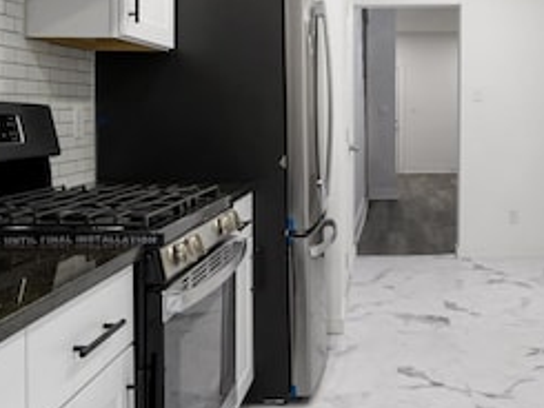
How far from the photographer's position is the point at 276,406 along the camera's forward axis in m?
2.96

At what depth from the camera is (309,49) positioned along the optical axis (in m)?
2.75

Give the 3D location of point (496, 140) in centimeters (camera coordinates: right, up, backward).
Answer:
(181, 50, -538)

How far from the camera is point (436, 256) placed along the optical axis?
18.3 feet

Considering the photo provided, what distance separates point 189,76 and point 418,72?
8.03 m

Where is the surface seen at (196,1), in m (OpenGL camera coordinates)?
(-0.29, 0.80, -2.73)

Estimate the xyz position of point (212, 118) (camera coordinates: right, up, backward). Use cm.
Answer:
(-22, 34, -276)

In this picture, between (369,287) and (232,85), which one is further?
(369,287)

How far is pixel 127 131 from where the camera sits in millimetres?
2816

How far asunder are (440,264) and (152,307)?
3.92 meters

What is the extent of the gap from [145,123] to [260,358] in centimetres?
103

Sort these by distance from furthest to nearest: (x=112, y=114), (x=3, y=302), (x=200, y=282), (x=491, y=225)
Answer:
(x=491, y=225), (x=112, y=114), (x=200, y=282), (x=3, y=302)

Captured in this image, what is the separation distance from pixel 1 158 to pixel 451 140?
9183mm

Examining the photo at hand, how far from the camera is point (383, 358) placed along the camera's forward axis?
3428 mm

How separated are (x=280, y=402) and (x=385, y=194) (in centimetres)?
608

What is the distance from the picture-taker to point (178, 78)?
276cm

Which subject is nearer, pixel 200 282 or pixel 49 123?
pixel 200 282

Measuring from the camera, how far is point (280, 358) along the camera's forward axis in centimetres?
289

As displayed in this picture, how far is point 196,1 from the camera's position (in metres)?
2.73

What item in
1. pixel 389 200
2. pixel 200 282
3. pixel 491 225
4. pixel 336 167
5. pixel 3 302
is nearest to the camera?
pixel 3 302

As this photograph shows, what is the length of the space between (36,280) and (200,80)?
1535 mm

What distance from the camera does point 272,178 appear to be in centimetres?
277

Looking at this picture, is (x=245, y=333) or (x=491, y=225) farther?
(x=491, y=225)
